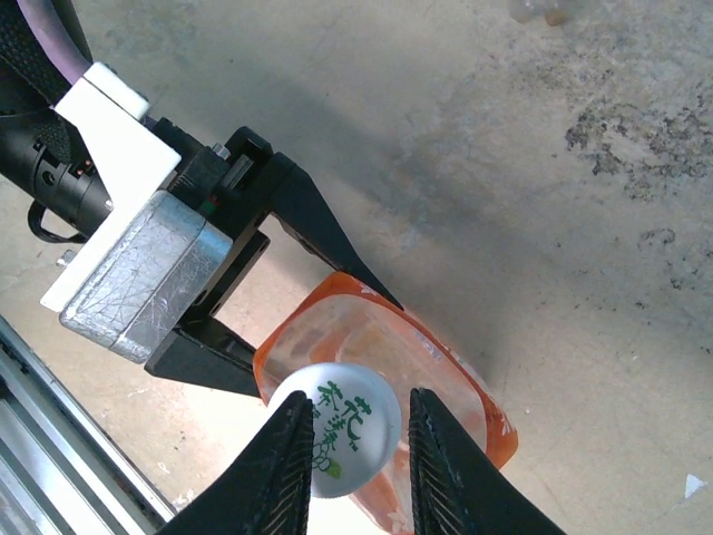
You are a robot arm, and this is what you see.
**Question:** how far is the surface at (x=160, y=191) from the surface at (x=540, y=324) in real life
Reply in plain English.
**Answer:** Estimated: 25.2 cm.

**Question:** Find the distance between the surface at (x=182, y=46) and the camera. Reply in plain English.
**Answer:** Around 38.8 cm.

**Question:** Please estimate how far the surface at (x=453, y=87) lies from the surface at (x=182, y=46). Reply in plain English.
**Answer:** 24.5 cm

**Question:** Distance of the surface at (x=290, y=454) relative to the surface at (x=313, y=142)? Reply in plain English.
**Answer:** It comes to 30.3 cm.

**Question:** Work out whether the surface at (x=160, y=191) or the surface at (x=290, y=454) is the more distant one. Reply in plain English.
**Answer:** That would be the surface at (x=160, y=191).

**Question:** Depth comparison between the surface at (x=540, y=324) and the surface at (x=215, y=213): which is farther? Reply in plain English.
**Answer:** The surface at (x=540, y=324) is more distant.

